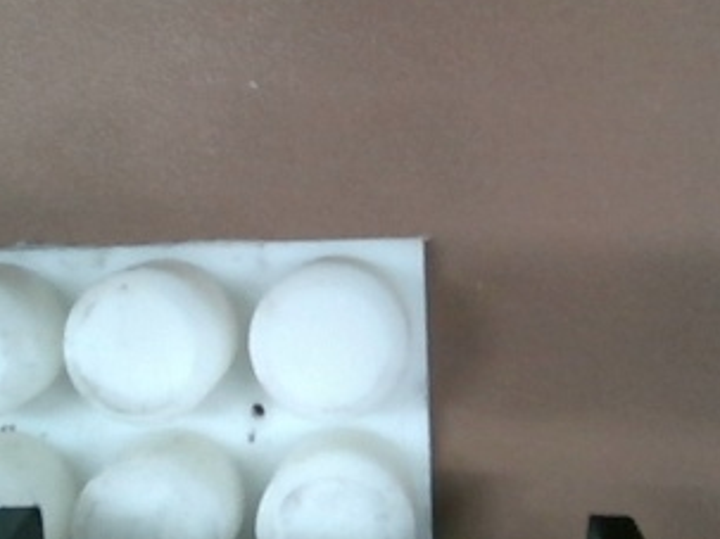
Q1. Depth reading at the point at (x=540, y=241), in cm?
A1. I'd say 17.3 centimetres.

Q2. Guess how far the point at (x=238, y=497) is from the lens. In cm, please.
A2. Roughly 17.3 centimetres.

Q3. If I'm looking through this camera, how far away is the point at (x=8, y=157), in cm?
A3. Depth: 17.8 centimetres.

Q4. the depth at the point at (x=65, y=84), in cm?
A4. Looks like 17.5 centimetres.

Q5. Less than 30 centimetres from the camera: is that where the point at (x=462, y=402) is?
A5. Yes.

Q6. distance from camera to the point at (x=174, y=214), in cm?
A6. About 17.7 centimetres from the camera.

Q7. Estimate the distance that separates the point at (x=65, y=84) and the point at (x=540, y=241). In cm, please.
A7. About 9.5 centimetres apart.

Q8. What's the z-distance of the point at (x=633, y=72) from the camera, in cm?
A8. About 16.8 centimetres from the camera.

